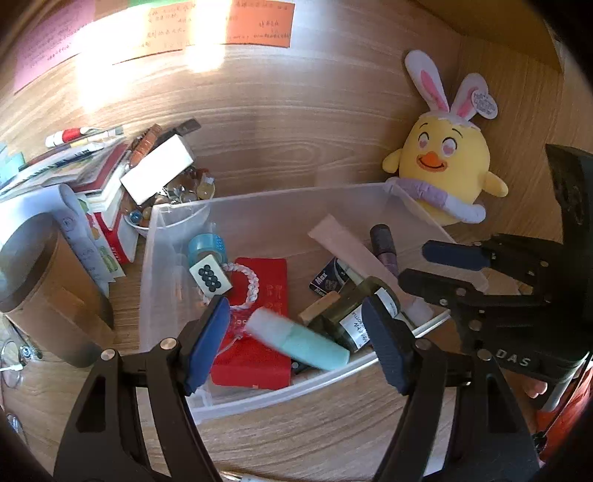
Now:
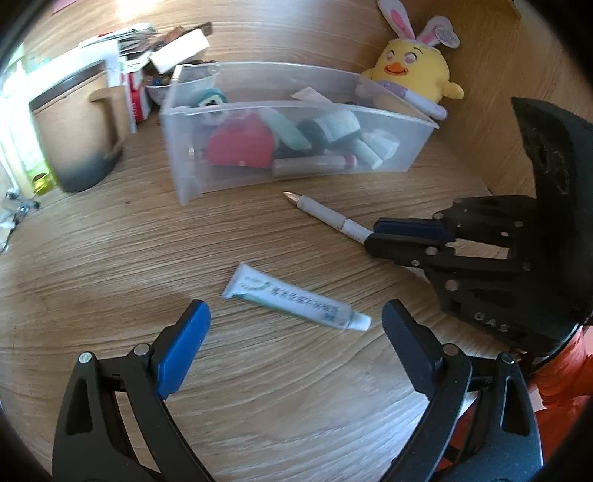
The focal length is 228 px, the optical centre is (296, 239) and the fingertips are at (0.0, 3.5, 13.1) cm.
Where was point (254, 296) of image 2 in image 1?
out of view
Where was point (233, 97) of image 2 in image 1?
[234, 246]
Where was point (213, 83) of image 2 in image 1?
[207, 216]
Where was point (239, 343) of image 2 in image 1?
out of view
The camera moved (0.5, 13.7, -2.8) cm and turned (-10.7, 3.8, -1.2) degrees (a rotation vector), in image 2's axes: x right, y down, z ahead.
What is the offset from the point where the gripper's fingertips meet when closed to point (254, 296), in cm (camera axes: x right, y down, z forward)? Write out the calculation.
Match in image 1: out of view, so can't triangulate
Estimated depth ≈ 12.1 cm
Right of the camera = (x - centre x) · depth / focal length = (254 - 296) · 12.1 / 228 = -2.2 cm
Down from the camera = (y - centre y) · depth / focal length = (296 - 239) · 12.1 / 228 = 3.0 cm
From the fingertips = (right, down, depth) - fingertips = (-2.2, 3.0, 12.1) - (0.0, 3.5, 13.1) = (-2.2, -0.5, -1.0) cm
If I closed now, would that point be between the fingertips? maybe
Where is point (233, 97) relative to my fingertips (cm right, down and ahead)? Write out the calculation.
Match in image 1: (234, 246)
Lens distortion: too large to triangulate
Estimated depth ≈ 24.0 cm
Right of the camera ≈ -7.9 cm
Down from the camera ≈ -18.0 cm
From the fingertips = (right, down, depth) - fingertips = (-7.9, -18.0, 24.0) - (0.0, 3.5, 13.1) = (-7.9, -21.5, 10.9) cm
If I closed now, would that point be between the fingertips? no
